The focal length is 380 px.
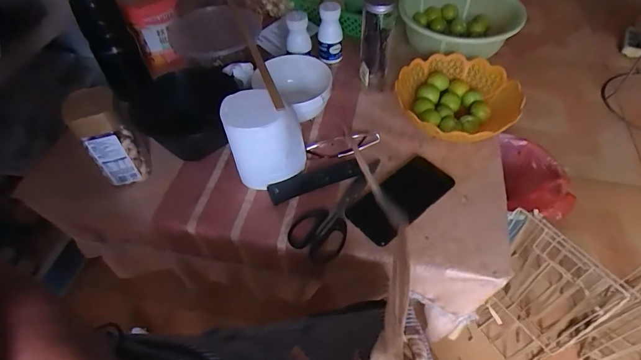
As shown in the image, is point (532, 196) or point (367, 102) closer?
point (367, 102)

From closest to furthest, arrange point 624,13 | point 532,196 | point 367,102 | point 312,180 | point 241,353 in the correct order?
point 241,353
point 312,180
point 367,102
point 532,196
point 624,13

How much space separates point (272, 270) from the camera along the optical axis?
0.59m

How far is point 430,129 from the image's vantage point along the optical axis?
59.8 cm

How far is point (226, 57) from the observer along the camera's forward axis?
2.229ft

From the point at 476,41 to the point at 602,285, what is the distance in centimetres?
47.6

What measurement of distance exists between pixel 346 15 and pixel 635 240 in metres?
1.00

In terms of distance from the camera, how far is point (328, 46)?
74.2cm

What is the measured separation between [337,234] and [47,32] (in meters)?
0.77

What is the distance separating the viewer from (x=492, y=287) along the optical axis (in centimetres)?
50.6

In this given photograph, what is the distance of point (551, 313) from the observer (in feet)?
2.73

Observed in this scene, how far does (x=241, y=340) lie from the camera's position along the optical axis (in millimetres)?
428

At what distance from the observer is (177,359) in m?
0.40

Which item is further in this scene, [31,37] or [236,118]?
[31,37]

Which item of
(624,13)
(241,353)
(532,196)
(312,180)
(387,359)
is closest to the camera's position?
(387,359)

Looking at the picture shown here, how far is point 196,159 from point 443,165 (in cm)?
39.4

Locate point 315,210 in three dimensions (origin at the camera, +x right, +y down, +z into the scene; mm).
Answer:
(-8, 44, 552)

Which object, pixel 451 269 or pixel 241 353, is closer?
pixel 241 353

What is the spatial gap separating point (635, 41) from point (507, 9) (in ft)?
3.34

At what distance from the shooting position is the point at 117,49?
653 millimetres

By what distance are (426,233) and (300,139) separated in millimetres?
220

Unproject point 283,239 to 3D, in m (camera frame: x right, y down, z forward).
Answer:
(-0.051, 0.082, 0.529)

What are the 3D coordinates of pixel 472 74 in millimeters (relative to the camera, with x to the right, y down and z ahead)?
(275, -190, 693)
